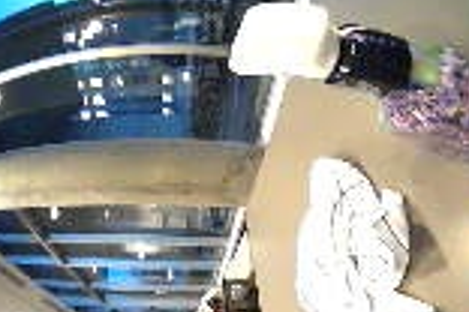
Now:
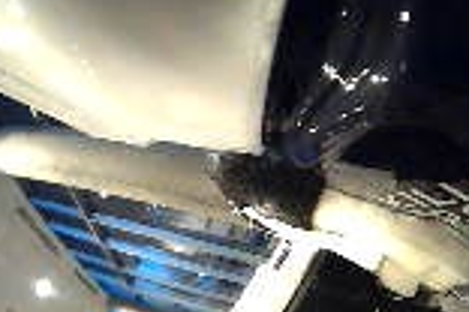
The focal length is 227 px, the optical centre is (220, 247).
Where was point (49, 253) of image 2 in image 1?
[15, 287]
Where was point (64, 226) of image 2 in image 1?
[22, 256]
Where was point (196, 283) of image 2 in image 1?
[168, 281]
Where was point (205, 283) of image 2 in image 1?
[177, 278]
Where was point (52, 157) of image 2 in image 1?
out of view
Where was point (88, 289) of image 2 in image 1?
out of view
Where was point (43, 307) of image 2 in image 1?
out of view
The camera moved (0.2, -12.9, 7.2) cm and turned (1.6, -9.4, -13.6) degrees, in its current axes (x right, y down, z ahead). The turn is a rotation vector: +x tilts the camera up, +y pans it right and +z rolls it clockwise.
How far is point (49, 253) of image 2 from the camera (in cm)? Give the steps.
In image 1: (15, 287)
Lens distortion: too large to triangulate
Depth ≈ 391.0 cm
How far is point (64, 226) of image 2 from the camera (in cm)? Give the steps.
In image 1: (22, 256)
Lens distortion: too large to triangulate
Depth ≈ 401.6 cm
